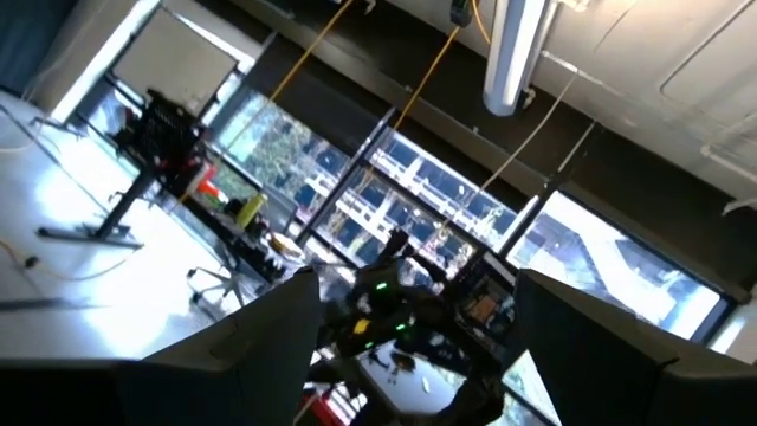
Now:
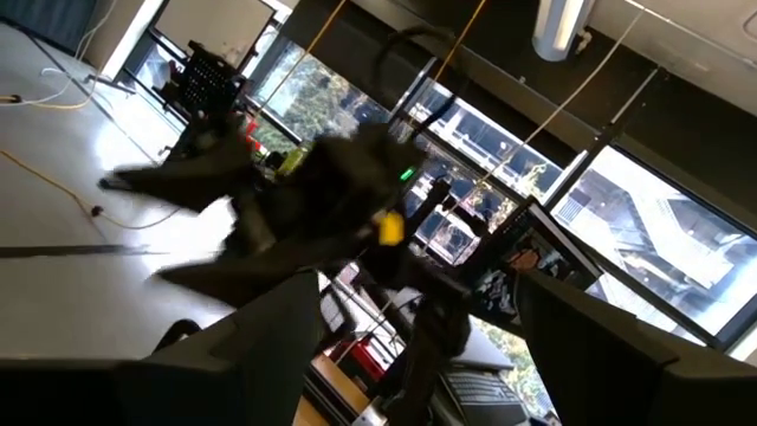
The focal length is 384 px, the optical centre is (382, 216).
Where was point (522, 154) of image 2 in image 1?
[479, 199]
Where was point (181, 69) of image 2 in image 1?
[138, 116]
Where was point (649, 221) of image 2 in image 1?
[600, 261]
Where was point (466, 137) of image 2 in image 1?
[426, 182]
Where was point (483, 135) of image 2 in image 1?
[442, 180]
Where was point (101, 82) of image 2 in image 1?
[48, 125]
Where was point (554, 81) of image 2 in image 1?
[504, 131]
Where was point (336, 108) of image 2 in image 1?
[298, 153]
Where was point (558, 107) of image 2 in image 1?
[510, 156]
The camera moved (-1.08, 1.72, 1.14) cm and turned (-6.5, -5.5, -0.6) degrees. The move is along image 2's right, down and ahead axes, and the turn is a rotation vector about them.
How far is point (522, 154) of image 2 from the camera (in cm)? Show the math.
In image 1: (479, 199)
Lens distortion: small
Corrected for the turn = (479, 199) rotated by (6.5, 5.5, 0.6) degrees = (521, 155)
Shift in x = 521 - 522 = -1 px, too small to triangulate
Depth by eye ≈ 341.1 cm
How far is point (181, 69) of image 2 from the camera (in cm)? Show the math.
In image 1: (138, 116)
Lens distortion: small
Corrected for the turn = (138, 116) rotated by (6.5, 5.5, 0.6) degrees = (181, 72)
Shift in y = 72 - 69 = 3 px, too small to triangulate
Depth by eye ≈ 227.5 cm
